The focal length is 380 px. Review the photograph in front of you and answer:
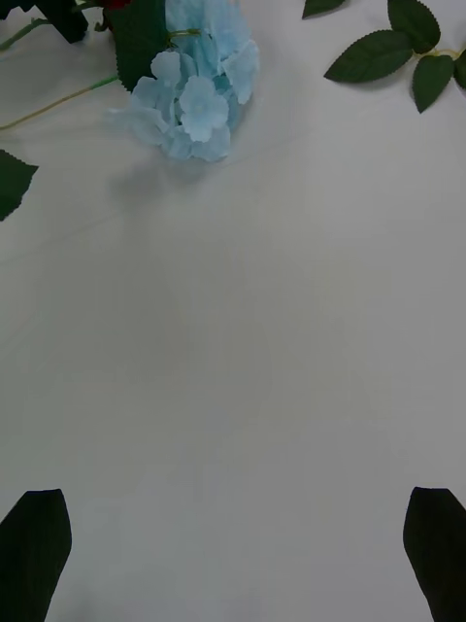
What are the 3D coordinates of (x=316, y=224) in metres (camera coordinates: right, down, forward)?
(0.075, -0.075, 0.326)

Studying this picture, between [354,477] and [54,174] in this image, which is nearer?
[354,477]

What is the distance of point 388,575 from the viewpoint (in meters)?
0.252

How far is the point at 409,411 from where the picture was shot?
276 mm

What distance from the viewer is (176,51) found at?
303 mm

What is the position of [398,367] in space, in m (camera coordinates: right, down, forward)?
(0.128, 0.042, 0.285)

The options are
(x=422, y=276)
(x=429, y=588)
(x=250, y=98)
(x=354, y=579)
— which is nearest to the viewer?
(x=429, y=588)

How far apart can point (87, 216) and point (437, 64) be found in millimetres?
348

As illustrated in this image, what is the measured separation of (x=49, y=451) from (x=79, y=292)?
137 mm

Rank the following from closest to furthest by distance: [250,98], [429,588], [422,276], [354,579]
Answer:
[429,588] → [354,579] → [422,276] → [250,98]

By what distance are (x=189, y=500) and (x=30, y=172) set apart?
0.348 metres

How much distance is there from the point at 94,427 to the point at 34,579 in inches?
9.41

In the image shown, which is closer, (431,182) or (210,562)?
(210,562)

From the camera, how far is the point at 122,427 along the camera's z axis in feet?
1.003

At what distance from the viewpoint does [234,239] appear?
33.4cm

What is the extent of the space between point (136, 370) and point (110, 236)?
0.129 meters

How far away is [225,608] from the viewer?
0.856 feet

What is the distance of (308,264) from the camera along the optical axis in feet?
1.041

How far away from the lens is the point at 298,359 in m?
0.298

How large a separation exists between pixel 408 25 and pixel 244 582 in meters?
0.480

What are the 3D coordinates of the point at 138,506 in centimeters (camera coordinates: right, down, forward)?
(-6.8, 14.8, 28.8)

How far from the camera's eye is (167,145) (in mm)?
348

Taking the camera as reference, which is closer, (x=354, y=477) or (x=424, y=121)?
(x=354, y=477)
